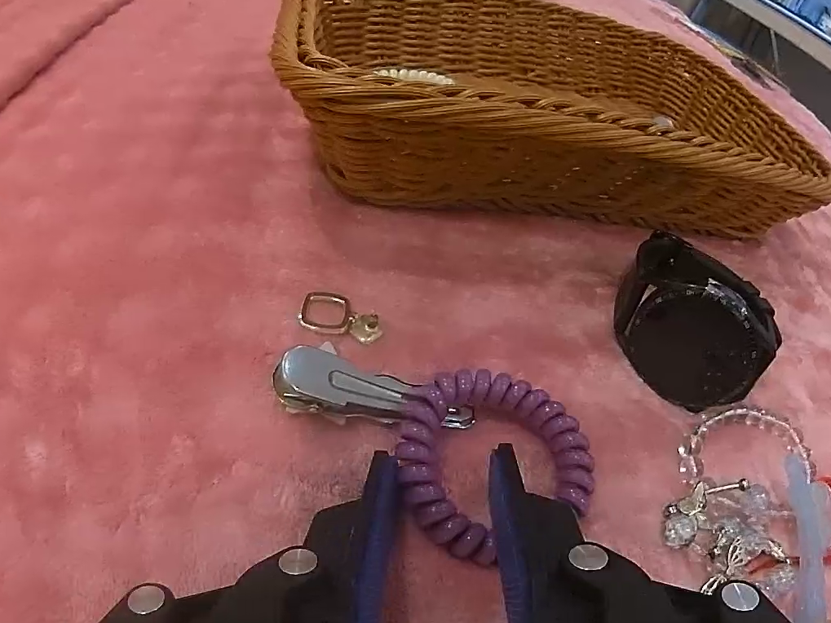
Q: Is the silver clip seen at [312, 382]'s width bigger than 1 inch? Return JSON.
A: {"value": false}
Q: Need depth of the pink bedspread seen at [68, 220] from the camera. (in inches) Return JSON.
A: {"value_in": 5.8}
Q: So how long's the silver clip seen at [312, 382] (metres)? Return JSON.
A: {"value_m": 0.036}
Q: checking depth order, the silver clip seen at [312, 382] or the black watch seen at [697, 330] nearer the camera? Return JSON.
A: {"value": "silver clip"}
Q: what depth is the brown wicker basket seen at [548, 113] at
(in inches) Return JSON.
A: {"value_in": 5.4}
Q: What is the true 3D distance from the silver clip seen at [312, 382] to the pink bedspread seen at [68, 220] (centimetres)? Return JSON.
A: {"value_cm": 12.6}
